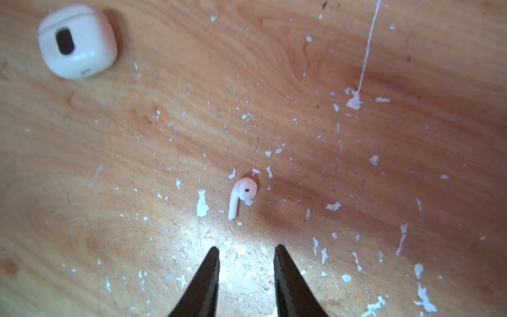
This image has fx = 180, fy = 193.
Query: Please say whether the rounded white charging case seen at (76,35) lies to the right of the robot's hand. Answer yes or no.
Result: no
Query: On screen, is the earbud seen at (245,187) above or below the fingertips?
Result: above
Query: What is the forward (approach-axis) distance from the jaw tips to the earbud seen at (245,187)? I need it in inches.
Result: about 1.7 inches
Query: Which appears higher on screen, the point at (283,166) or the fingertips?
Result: the point at (283,166)
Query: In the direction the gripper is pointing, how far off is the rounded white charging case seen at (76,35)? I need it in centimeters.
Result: about 9.2 centimeters
